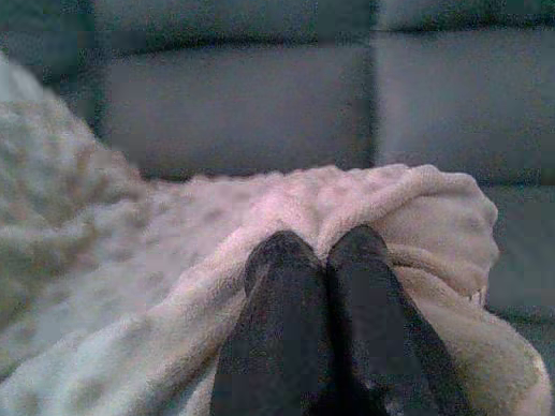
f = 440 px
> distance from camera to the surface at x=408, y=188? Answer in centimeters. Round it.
12 centimeters
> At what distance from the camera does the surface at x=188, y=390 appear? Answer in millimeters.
88 millimeters
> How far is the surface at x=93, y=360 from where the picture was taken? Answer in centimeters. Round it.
9 centimeters
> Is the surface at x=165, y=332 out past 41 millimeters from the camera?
yes
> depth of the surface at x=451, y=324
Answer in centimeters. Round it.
9 centimeters
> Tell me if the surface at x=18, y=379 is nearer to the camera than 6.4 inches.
yes
